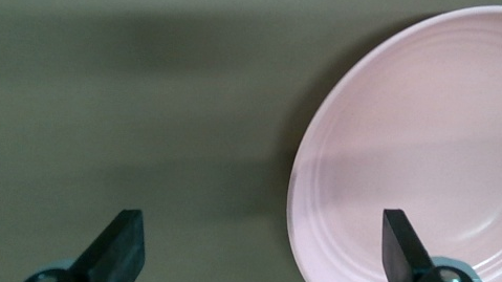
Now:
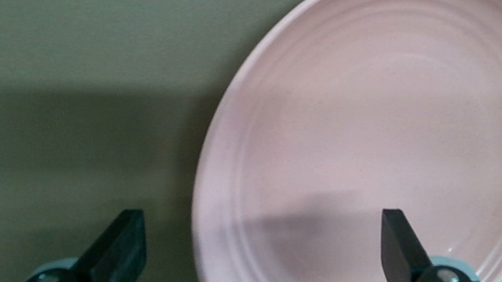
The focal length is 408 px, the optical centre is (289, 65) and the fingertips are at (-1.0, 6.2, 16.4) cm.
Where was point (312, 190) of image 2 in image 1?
[372, 166]
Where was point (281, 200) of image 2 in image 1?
[350, 168]
